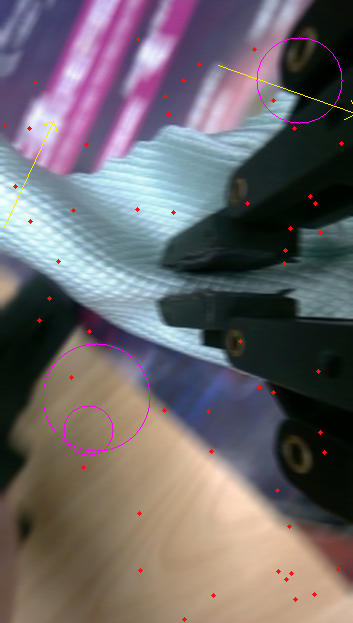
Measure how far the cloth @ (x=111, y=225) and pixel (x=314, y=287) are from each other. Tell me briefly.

The distance from the cloth @ (x=111, y=225) to pixel (x=314, y=287) is 6.0cm.

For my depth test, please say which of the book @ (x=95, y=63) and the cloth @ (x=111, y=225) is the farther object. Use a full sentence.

Out of the book @ (x=95, y=63) and the cloth @ (x=111, y=225), the one further from the camera is the book.

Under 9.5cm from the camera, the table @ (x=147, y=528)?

no

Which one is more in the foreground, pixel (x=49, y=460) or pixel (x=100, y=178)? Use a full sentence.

Measured from the camera, the closer of pixel (x=49, y=460) and pixel (x=100, y=178) is pixel (x=100, y=178).

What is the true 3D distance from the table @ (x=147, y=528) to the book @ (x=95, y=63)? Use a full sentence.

The actual distance between the table @ (x=147, y=528) and the book @ (x=95, y=63) is close to 19.5cm.

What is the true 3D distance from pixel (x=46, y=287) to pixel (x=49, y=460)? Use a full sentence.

The direct distance between pixel (x=46, y=287) and pixel (x=49, y=460) works out to 9.2cm.

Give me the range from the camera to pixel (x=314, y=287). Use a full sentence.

Seen from the camera, pixel (x=314, y=287) lies at a depth of 8.5cm.

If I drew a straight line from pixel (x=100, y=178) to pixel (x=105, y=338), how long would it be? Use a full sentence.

The direct distance between pixel (x=100, y=178) and pixel (x=105, y=338) works out to 6.3cm.

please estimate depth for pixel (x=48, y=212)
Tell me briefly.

In camera coordinates, pixel (x=48, y=212) has a depth of 8.2cm.

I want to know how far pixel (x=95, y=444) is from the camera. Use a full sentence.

From where the picture was taken, pixel (x=95, y=444) is about 13.9cm away.

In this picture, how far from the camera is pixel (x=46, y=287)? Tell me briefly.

The depth at pixel (x=46, y=287) is 9.9cm.

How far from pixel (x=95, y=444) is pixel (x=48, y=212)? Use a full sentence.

The vector from pixel (x=48, y=212) to pixel (x=95, y=444) has a length of 10.1cm.

